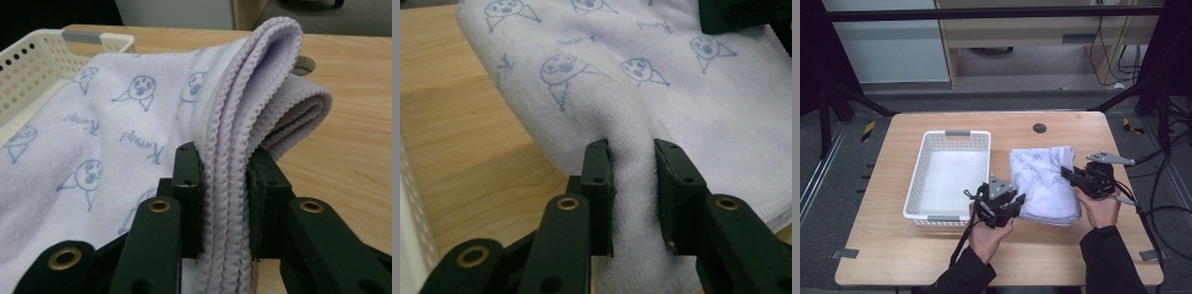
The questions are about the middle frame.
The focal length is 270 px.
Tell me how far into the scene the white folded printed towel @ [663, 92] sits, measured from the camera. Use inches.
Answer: 5.2 inches
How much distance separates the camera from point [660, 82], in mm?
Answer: 138 millimeters
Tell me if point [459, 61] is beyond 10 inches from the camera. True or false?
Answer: true
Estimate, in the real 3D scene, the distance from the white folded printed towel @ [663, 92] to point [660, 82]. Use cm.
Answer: 0.8 centimeters
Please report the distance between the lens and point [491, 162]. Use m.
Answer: 0.237 meters
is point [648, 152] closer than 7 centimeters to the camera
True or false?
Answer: false
